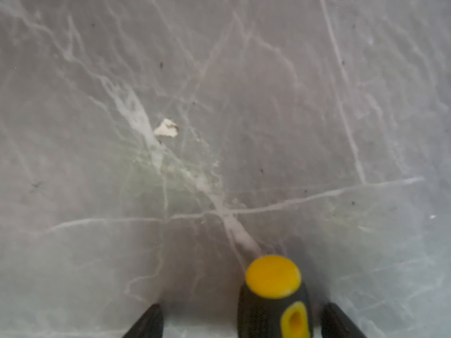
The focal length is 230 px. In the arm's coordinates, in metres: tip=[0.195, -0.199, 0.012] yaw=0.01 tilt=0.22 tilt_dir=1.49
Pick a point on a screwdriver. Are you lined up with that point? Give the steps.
Screwdriver: at (274, 320)
Going straight down, the gripper lands at: (244, 319)
Error right in the image: about 0.008 m
Error up in the image: about 0.018 m
Image right, in the arm's axes = (cos(yaw), sin(yaw)) = (cos(0.01), sin(0.01)) = (1.000, 0.010)
Image up, in the arm's axes = (-sin(yaw), cos(yaw)) = (-0.010, 1.000)
Move = error right * image right + error up * image up = 0.008 * (1.000, 0.010) + 0.018 * (-0.010, 1.000) = (0.008, 0.018) m
Goal = tip + move = (0.195, -0.199) + (0.008, 0.018) = (0.203, -0.181) m
Distance to move = sqrt(0.008^2 + 0.018^2) = 0.01970 m
Lined up (within 0.02 m)? 0.01970 < 0.02, so yes
